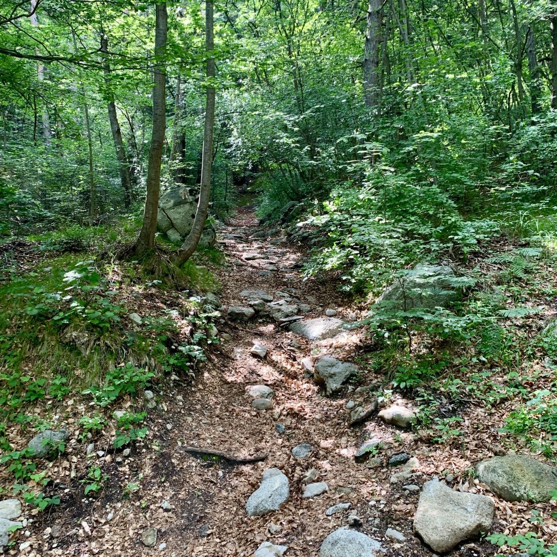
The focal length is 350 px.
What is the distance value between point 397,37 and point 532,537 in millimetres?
13940

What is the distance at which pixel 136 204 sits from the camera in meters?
10.4

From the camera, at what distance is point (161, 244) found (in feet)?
23.9

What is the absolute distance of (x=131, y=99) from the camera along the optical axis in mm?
11227

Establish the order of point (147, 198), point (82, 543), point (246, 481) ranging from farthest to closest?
point (147, 198)
point (246, 481)
point (82, 543)

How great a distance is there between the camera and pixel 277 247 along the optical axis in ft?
38.0

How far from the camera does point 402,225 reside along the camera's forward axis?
568cm

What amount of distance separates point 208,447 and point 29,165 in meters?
8.49

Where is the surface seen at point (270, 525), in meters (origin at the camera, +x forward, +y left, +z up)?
(2.98, 0.07, -2.08)

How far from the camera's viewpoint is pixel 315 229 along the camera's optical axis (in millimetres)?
10500

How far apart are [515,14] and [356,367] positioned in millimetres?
11410

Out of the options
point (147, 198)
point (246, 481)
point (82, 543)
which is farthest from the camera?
point (147, 198)

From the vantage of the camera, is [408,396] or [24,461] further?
[408,396]

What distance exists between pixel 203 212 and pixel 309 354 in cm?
353

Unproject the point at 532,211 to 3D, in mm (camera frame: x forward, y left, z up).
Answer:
(6520, -4698, 1231)

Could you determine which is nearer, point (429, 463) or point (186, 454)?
point (429, 463)

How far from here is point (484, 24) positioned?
35.3ft

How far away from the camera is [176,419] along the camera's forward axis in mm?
4090

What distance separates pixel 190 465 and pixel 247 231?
38.2 ft

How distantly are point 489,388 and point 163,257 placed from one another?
534cm

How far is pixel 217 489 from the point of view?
3.40 metres

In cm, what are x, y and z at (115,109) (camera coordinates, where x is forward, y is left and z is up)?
(1311, 607, 629)

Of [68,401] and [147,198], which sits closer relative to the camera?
[68,401]
